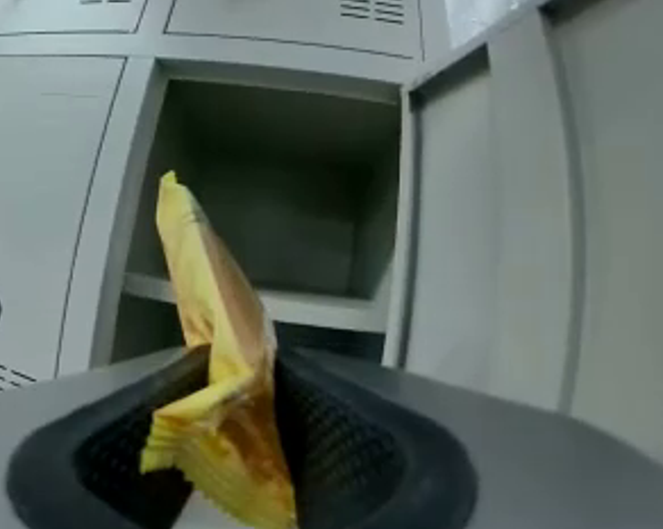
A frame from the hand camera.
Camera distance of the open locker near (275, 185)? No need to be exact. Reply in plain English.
It's about 66 centimetres away.

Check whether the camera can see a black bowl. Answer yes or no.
no

